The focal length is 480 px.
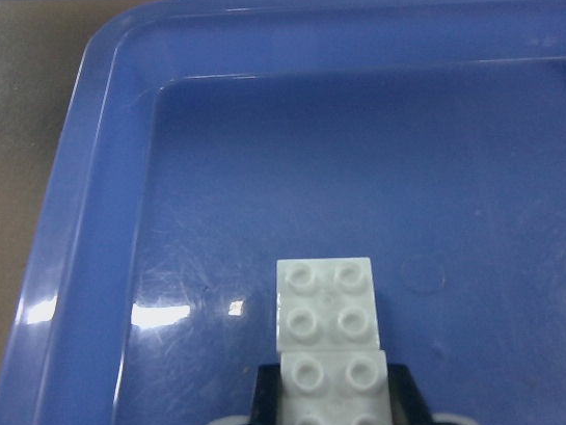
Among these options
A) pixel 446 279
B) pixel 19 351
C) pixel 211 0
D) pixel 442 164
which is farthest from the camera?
pixel 211 0

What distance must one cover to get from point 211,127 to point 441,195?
0.11m

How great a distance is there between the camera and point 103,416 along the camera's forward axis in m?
0.16

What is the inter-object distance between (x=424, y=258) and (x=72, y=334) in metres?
0.13

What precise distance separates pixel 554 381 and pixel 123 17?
231mm

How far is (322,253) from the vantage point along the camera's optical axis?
0.615ft

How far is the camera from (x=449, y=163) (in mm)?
208

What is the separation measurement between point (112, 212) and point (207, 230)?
36 millimetres

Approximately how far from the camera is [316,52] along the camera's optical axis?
23.8 centimetres

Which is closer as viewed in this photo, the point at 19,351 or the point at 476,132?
the point at 19,351

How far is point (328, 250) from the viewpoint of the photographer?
0.19 meters

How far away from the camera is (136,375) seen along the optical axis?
166 millimetres

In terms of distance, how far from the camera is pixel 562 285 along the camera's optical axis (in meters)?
0.17

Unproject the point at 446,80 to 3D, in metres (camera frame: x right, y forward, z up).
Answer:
(0.081, 0.236, 0.066)

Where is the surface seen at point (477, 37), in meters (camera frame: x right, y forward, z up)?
(0.096, 0.234, 0.086)

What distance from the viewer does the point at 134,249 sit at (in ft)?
0.63

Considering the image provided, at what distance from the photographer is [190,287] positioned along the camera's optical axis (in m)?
0.18

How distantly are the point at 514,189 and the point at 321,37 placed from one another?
4.48 inches

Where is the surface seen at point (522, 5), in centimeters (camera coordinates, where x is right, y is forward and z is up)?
(11.4, 22.4, 9.8)

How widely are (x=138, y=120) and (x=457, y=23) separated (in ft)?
0.52

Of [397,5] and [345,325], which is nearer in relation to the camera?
[345,325]

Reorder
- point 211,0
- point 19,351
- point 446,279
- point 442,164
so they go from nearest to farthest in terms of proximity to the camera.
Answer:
point 19,351
point 446,279
point 442,164
point 211,0

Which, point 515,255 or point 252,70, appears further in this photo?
point 252,70
